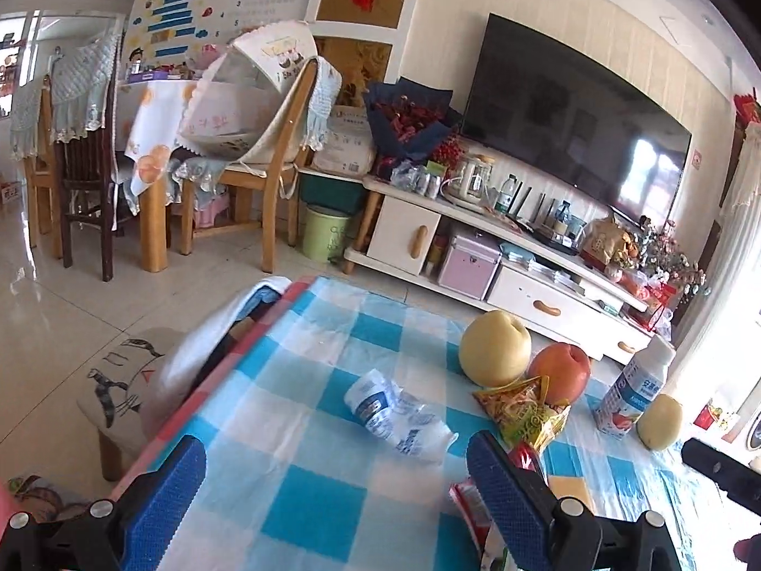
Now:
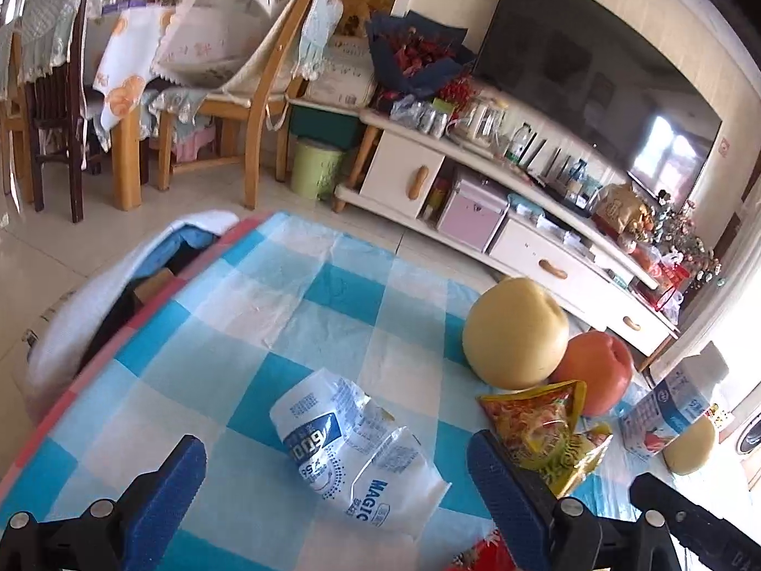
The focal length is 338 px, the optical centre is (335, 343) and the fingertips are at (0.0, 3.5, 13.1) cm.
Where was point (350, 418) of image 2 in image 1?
[392, 397]
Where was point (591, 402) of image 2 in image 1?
[556, 390]
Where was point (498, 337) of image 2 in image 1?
[481, 350]
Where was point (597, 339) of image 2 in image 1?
[558, 347]
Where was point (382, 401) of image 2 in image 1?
[409, 393]
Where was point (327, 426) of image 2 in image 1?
[381, 398]
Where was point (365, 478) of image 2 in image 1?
[405, 429]
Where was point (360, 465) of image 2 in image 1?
[402, 422]
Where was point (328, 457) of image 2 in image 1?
[383, 417]
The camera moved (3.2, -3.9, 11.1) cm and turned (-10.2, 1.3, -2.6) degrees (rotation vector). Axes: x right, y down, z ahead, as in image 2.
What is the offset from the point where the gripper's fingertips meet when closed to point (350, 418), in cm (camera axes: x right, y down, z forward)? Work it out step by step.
In image 1: (392, 397)
Lens distortion: small
Corrected for the turn = (392, 397) rotated by (10.2, -1.3, 2.6) degrees = (382, 339)
Disparity in y = 339 − 418 = -79 px
Pixels from centre = 339 − 343 = -4 px
Depth = (focal length × move down − pixels from centre × move ahead) ÷ disparity = (338 × (-3.9) − (-4) × 11.1) ÷ (-79) = (-1318.2 − (-44.4)) ÷ (-79) = -1273.8 ÷ (-79) = 16.1 cm
Right of the camera = (x − centre x) × depth ÷ focal length = (350 − 335) × 16.1 ÷ 338 = 0.7 cm
Down from the camera = (y − centre y) × depth ÷ focal length = (418 − 343) × 16.1 ÷ 338 = 3.6 cm
From the fingertips = (right, down, depth) − fingertips = (0.7, 3.6, 16.1) − (0.0, 3.5, 13.1) = (0.7, 0.1, 3.0) cm
Between the fingers? no
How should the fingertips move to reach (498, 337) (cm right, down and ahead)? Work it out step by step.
In image 1: (481, 350)
Lens distortion: small
Corrected for the turn = (481, 350) rotated by (10.2, -1.3, 2.6) degrees = (474, 296)
Disparity in y = 296 − 337 = -41 px
Pixels from centre = 296 − 343 = -47 px
Depth = (focal length × move down − pixels from centre × move ahead) ÷ disparity = (338 × (-3.9) − (-47) × 11.1) ÷ (-41) = (-1318.2 − (-521.7)) ÷ (-41) = -796.5 ÷ (-41) = 19.4 cm
Right of the camera ≈ 10.2 cm
Down from the camera ≈ -0.4 cm
From the fingertips = (right, down, depth) − fingertips = (10.2, -0.4, 19.4) − (0.0, 3.5, 13.1) = (10.2, -3.9, 6.3) cm
Between the fingers? no
